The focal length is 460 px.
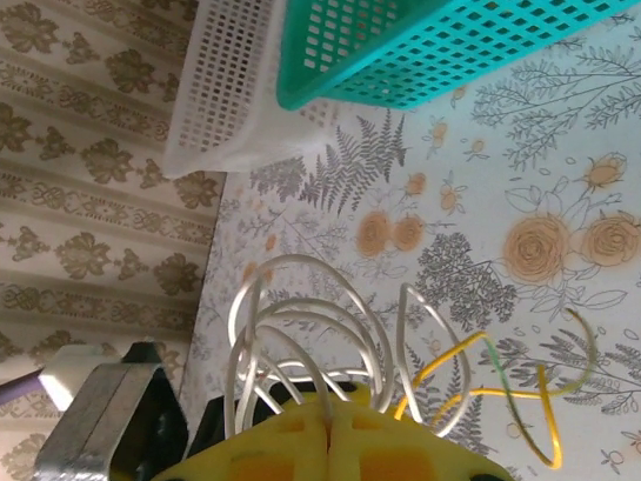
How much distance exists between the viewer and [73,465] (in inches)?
4.86

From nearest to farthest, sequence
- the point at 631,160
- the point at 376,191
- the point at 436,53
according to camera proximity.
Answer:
the point at 631,160, the point at 436,53, the point at 376,191

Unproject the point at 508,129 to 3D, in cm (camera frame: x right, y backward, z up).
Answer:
(12.4, -30.2, 7.3)

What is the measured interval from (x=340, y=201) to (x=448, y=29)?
0.668 ft

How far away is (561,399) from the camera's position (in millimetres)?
235

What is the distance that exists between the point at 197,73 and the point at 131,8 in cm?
19.1

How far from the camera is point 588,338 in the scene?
0.232 meters

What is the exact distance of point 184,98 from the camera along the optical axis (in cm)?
60.2

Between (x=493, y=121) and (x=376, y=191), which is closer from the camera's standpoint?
(x=493, y=121)

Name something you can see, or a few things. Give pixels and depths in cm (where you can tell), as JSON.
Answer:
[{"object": "teal basket", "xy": [460, 28], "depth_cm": 26.0}, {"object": "cables", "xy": [319, 322]}]

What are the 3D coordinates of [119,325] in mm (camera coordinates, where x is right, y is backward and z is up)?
(-298, -674, -125)

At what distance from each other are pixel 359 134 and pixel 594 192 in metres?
0.233

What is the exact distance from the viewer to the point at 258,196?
0.587 m

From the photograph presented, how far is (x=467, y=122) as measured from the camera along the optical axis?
332 mm

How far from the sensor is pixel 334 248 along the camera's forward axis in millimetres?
428

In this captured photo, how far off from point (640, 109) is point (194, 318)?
0.652 metres

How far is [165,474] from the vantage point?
6.5 cm

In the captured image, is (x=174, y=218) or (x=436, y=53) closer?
(x=436, y=53)
